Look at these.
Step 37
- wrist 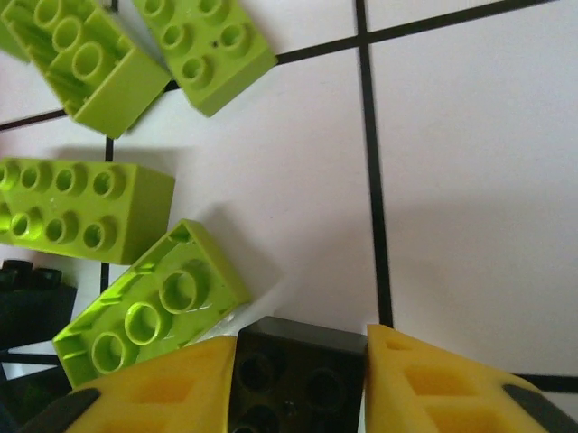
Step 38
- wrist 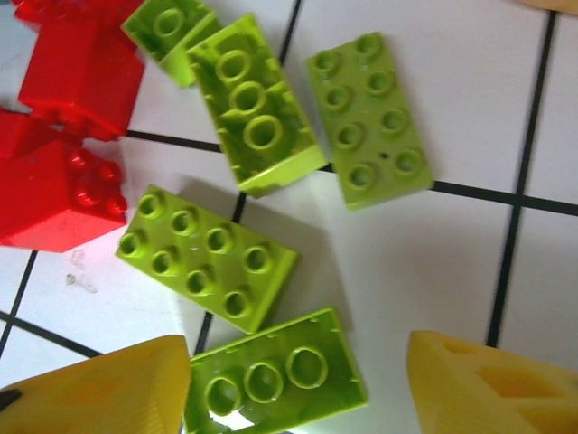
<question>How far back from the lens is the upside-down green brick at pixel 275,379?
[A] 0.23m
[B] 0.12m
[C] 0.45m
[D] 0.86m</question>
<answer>B</answer>
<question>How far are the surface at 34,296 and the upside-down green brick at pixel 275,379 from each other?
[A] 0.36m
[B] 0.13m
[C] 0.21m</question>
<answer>B</answer>
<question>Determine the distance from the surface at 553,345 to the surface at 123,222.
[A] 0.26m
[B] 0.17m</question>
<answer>B</answer>
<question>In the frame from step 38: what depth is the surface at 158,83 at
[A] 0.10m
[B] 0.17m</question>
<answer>B</answer>
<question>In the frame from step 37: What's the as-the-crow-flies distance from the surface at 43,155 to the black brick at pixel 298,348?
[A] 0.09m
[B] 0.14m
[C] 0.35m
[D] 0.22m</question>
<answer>B</answer>
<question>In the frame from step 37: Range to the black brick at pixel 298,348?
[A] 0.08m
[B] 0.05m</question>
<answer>A</answer>
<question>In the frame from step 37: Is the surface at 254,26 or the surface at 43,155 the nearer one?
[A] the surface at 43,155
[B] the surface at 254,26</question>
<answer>B</answer>
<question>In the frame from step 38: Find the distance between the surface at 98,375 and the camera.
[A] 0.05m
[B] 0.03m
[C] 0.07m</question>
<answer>C</answer>
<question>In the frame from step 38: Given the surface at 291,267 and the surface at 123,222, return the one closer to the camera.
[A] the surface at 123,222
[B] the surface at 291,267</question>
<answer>B</answer>
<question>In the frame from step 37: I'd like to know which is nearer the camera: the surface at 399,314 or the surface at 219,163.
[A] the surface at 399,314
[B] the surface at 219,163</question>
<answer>A</answer>
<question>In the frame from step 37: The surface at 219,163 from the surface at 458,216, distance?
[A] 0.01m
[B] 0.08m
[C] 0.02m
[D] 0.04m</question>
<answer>B</answer>
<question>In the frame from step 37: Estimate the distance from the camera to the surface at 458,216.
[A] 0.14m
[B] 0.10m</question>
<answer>B</answer>
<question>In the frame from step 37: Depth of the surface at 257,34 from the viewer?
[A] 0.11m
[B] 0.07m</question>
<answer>A</answer>
